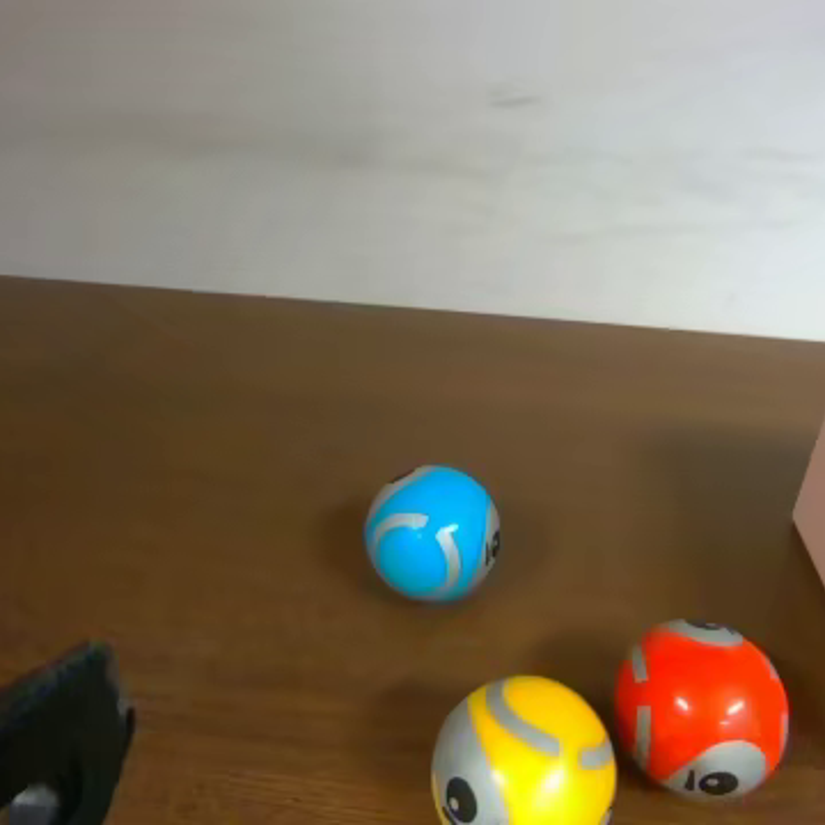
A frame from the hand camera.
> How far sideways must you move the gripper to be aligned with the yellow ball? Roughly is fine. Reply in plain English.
Probably 11 mm right.
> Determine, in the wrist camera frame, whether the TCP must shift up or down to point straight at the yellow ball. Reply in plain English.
The answer is down.
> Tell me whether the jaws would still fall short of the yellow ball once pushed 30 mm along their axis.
Yes
